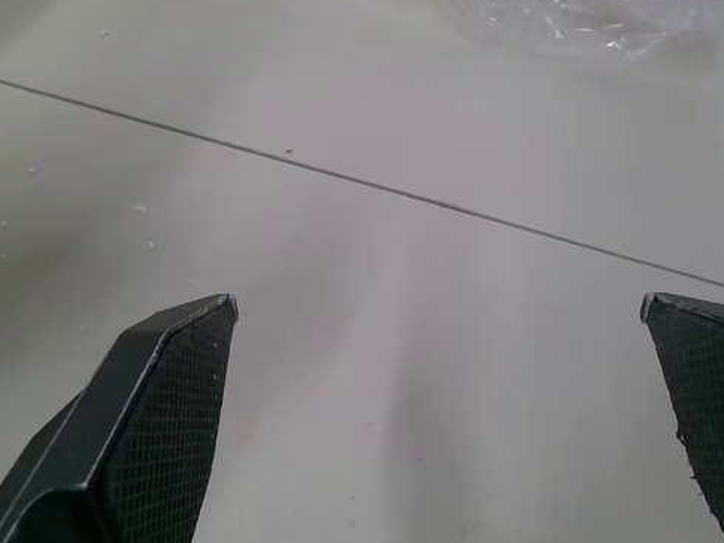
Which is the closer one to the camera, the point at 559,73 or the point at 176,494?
the point at 176,494

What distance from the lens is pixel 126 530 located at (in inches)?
2.37

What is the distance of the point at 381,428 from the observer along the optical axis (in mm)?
180

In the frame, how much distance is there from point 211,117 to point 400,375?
136 millimetres

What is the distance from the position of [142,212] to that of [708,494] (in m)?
0.192

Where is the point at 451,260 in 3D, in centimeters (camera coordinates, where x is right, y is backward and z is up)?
(3.4, -22.2, 0.4)

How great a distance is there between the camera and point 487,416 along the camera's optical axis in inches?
7.30

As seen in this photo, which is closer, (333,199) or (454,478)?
(454,478)

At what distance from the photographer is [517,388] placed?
191 mm

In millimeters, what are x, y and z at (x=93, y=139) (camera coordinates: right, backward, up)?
(-107, -232, 53)

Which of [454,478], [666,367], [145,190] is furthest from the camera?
[145,190]

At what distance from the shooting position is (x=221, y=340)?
0.092m

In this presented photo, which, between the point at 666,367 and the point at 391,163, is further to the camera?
the point at 391,163

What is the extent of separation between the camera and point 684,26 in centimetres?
32.5

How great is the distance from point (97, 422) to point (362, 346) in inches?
5.40

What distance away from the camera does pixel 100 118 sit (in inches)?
9.39

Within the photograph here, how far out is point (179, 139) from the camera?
238mm

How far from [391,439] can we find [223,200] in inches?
4.29

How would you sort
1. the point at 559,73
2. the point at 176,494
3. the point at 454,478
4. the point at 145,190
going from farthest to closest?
the point at 559,73 → the point at 145,190 → the point at 454,478 → the point at 176,494

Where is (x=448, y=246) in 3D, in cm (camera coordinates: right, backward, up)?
(3.3, -22.6, 0.9)

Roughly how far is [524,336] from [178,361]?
15.2 cm

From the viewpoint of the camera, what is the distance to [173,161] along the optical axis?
23.1 centimetres
